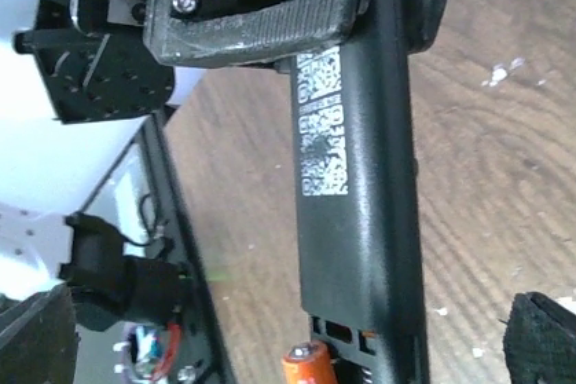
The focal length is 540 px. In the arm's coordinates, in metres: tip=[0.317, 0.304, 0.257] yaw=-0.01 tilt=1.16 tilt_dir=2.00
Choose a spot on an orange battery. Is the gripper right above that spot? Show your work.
Orange battery: pixel (309, 375)
Going straight down, the gripper lands at: (360, 336)
Error right in the picture ≈ -0.015 m
Error up in the picture ≈ -0.005 m
Picture right, in the arm's axes = (cos(yaw), sin(yaw)) = (cos(-0.01), sin(-0.01)) = (1.000, -0.010)
Picture up, in the arm's axes = (-sin(yaw), cos(yaw)) = (0.010, 1.000)
Move = error right * picture right + error up * picture up = -0.015 * (1.000, -0.010) + (-0.005) * (0.010, 1.000) = (-0.015, -0.005) m
Target = tip + move = (0.317, 0.304) + (-0.015, -0.005) = (0.302, 0.299) m
Length of the move = sqrt((-0.015)^2 + (-0.005)^2) = 0.016 m
Lined up (within 0.02 m)? 0.016 < 0.02, so yes
